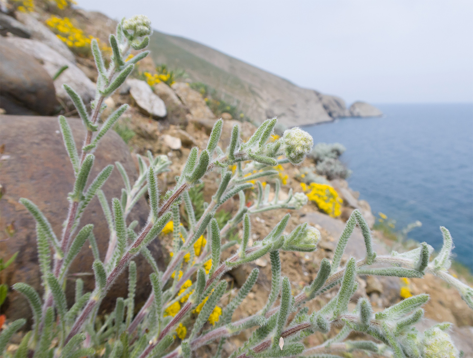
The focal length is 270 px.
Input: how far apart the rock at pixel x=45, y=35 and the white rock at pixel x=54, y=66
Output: That's roughly 310 mm.
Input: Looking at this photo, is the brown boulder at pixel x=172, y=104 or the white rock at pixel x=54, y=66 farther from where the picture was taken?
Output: The brown boulder is farther.
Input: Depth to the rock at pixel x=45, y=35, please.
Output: It's roughly 1018 mm from the lens.
